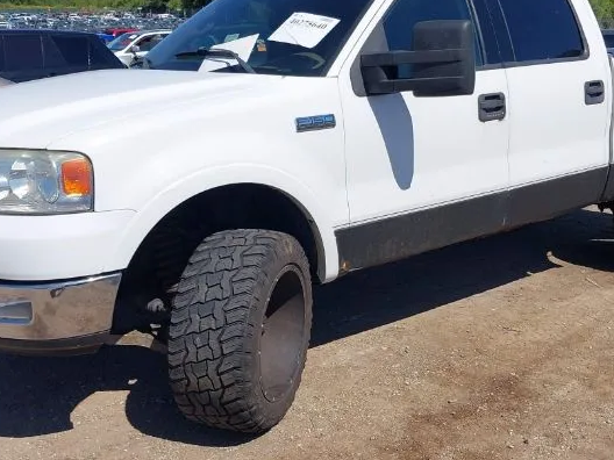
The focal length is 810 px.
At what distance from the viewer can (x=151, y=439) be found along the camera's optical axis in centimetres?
355

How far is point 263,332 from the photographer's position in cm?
358

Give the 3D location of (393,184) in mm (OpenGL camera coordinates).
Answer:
(417, 221, -3888)

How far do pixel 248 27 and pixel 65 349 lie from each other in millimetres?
1945

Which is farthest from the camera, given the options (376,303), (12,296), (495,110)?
(376,303)

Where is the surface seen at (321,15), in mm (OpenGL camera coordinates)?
(72, 1052, -3958)

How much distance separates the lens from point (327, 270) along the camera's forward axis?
3708 millimetres

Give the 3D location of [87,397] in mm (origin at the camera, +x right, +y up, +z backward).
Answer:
(-1065, -817, -3991)

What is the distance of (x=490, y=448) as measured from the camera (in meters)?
3.44

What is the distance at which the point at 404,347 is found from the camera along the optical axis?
449 cm

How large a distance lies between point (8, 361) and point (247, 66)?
6.69 feet

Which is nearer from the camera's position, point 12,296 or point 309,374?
point 12,296

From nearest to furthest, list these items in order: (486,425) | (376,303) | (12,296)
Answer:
(12,296)
(486,425)
(376,303)

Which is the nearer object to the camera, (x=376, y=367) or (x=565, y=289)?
(x=376, y=367)

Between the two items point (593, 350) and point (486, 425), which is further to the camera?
point (593, 350)

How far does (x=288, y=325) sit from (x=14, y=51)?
8.31 m

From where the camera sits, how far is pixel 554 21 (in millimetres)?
4893

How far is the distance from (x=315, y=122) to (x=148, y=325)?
3.78 feet

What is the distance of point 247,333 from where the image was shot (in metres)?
3.21

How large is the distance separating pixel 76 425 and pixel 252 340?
3.43 ft

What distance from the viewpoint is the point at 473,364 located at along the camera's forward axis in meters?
4.27

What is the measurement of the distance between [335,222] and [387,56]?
30.8 inches

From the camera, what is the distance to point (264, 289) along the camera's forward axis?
3.29 m
